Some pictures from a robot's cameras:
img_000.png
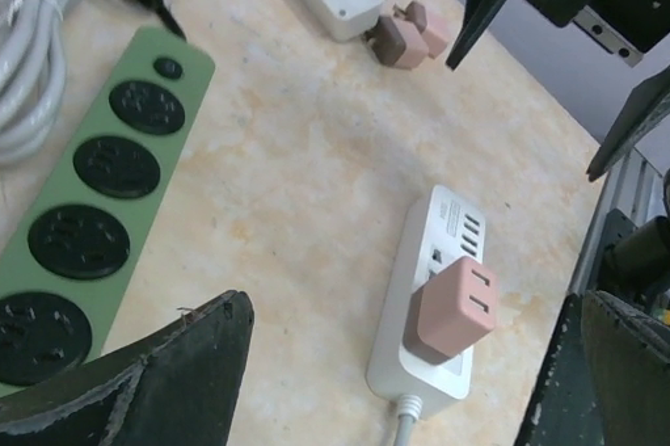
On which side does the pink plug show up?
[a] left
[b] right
b

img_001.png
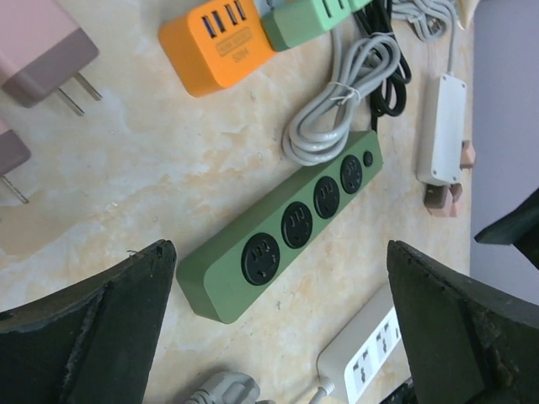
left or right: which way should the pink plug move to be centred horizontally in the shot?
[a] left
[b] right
b

